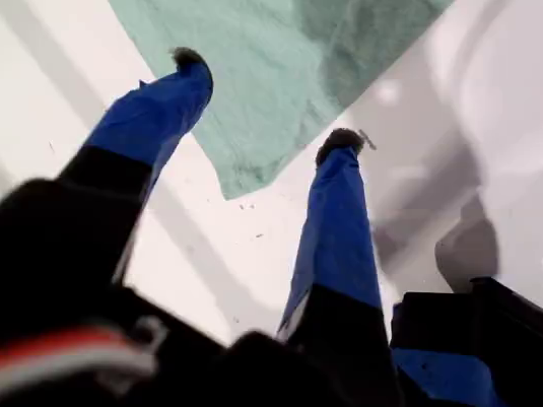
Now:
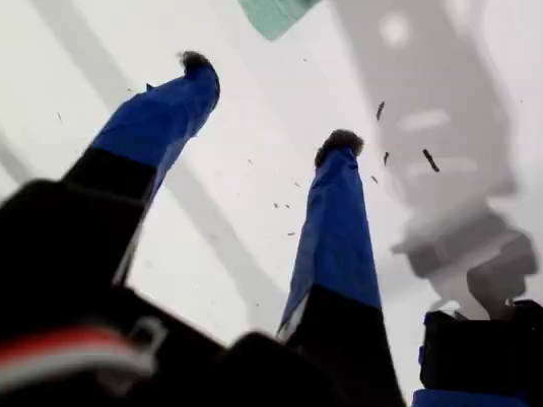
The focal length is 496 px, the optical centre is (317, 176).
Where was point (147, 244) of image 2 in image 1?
hidden
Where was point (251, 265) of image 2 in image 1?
[226, 276]
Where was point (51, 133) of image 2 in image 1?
[42, 160]
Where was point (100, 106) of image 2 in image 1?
[83, 126]
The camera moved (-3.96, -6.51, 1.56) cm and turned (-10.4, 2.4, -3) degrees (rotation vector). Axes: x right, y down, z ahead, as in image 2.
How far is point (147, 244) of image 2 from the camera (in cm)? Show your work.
Same point in image 1: hidden, so can't triangulate
Estimated depth ~ 40.9 cm
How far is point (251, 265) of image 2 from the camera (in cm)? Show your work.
Same point in image 1: (226, 276)
Lens distortion: small
Without the rotation = (226, 276) rotated by (10.4, -2.4, 3) degrees = (203, 180)
Disparity in y = 180 - 265 = -85 px
Pixels from centre = 180 - 176 = 4 px
Depth = (focal length * move down - pixels from centre * move ahead) / disparity = (496 * (-6.51) - 4 * 1.56) / (-85) = (-3228.96 - 6.24) / (-85) = -3235.2 / (-85) = 38.1 cm
